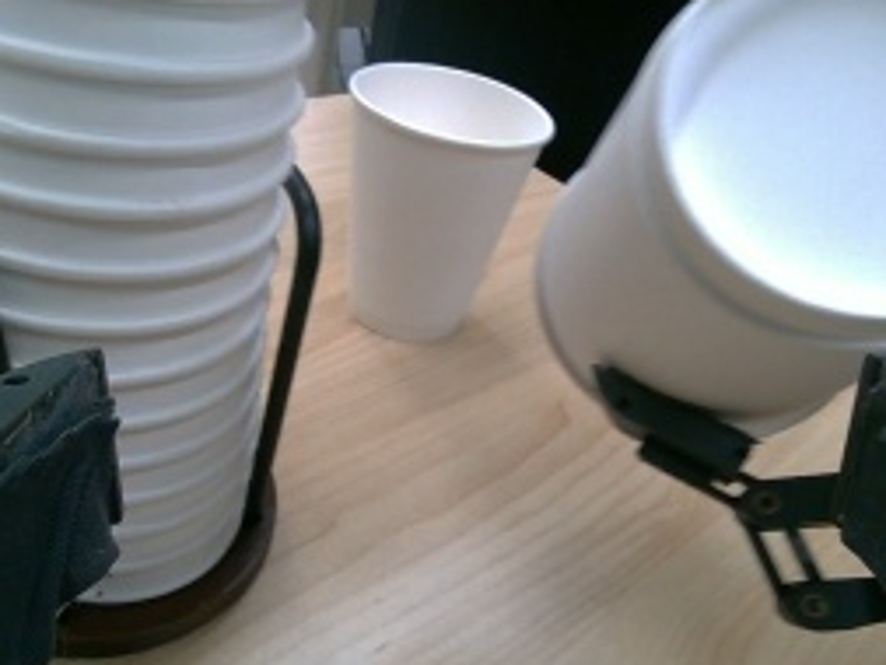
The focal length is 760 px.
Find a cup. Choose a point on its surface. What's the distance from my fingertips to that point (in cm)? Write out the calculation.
Where the fingertips would meet: pixel (466, 380), depth ≈ 11.2 cm
Cup: pixel (446, 218), depth ≈ 32.2 cm
Ahead = object depth − fingertip depth = 32.2 − 11.2 = 21.0 cm
Right of the fingertips ≈ 1.0 cm
Down from the fingertips ≈ -6.5 cm
Total distance = √(ahead² + right² + down²) = √(21.0² + 1.0² + (-6.5)²) = 22.0 cm
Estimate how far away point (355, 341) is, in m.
0.362
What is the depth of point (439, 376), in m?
0.354
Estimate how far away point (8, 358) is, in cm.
16.2
